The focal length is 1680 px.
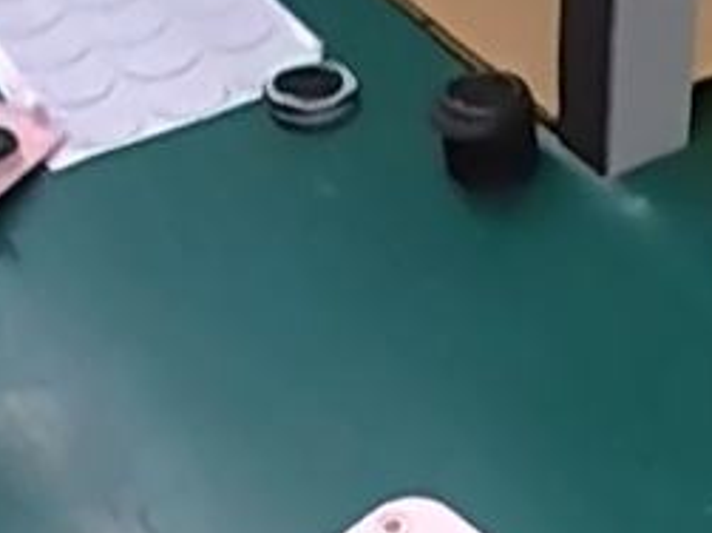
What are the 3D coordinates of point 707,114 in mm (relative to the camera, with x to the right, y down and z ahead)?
(146, -63, 698)

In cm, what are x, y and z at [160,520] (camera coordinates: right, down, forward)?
(-6.9, 9.0, 59.4)

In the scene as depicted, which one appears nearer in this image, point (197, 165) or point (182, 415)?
point (182, 415)

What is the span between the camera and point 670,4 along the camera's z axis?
2.126ft

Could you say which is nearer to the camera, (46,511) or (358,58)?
(46,511)

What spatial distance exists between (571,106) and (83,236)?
207mm

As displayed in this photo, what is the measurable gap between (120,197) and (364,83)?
0.12m

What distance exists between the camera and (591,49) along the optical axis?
2.178 feet

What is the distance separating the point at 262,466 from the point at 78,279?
0.14 meters

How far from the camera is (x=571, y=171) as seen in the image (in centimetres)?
68.3

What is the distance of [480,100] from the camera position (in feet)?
2.25

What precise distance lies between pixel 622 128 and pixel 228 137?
176 mm

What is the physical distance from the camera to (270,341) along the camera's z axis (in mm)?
626

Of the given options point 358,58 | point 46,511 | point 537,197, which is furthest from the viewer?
point 358,58

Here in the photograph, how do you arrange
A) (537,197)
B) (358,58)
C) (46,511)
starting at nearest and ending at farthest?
1. (46,511)
2. (537,197)
3. (358,58)

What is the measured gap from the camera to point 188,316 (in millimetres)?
648

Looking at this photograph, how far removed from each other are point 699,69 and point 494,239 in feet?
0.39

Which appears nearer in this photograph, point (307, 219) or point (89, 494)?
point (89, 494)

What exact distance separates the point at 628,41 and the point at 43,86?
0.944ft

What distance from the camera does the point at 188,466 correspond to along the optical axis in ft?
1.99

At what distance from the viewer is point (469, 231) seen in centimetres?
66.9

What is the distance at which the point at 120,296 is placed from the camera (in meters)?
0.67

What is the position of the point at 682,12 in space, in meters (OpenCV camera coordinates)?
(0.126, -0.098, 0.653)
